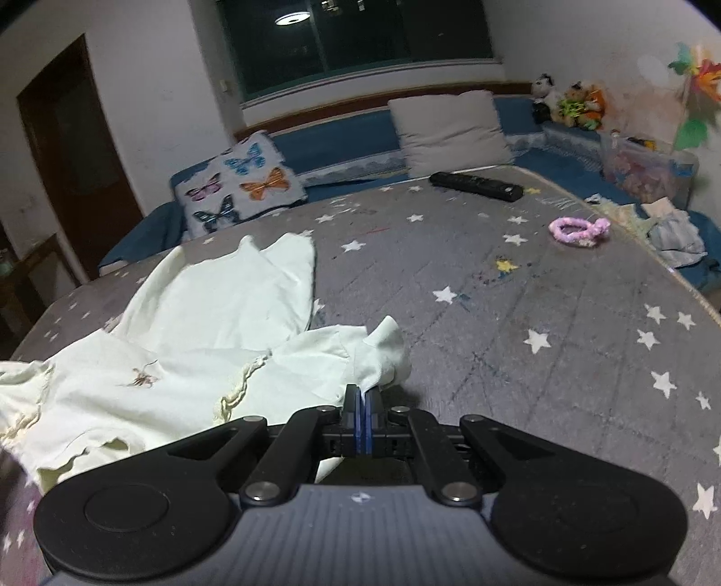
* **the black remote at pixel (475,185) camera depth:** 0.46 m
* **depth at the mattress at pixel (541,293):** 0.27 m
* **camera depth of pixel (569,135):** 1.32 m
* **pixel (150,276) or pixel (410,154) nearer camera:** pixel (150,276)
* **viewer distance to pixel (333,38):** 1.90 m
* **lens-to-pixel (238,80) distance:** 2.02 m
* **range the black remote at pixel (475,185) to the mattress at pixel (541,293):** 0.26 m
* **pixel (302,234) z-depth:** 0.47 m
